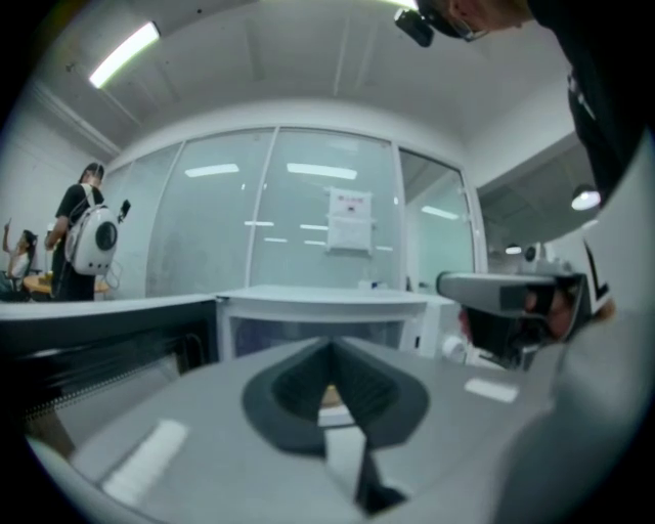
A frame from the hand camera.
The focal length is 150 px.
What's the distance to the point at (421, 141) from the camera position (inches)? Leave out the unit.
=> 49.4
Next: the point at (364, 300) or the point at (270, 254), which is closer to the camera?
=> point at (364, 300)
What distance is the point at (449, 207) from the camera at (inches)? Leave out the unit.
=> 51.5
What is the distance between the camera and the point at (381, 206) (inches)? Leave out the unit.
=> 43.5
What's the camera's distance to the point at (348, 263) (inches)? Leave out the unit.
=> 40.7
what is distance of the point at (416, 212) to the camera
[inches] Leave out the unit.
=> 48.9
